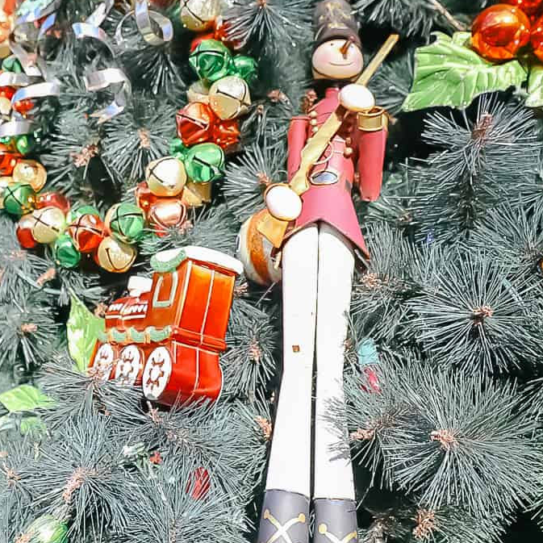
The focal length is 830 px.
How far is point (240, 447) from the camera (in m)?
0.91
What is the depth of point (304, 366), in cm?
86.9
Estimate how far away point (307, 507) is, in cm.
83.2
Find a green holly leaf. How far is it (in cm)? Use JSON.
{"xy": [457, 74], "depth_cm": 93.8}
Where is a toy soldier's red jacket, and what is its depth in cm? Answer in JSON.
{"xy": [340, 167], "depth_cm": 90.8}
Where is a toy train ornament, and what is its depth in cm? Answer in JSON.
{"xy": [171, 327], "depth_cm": 90.3}
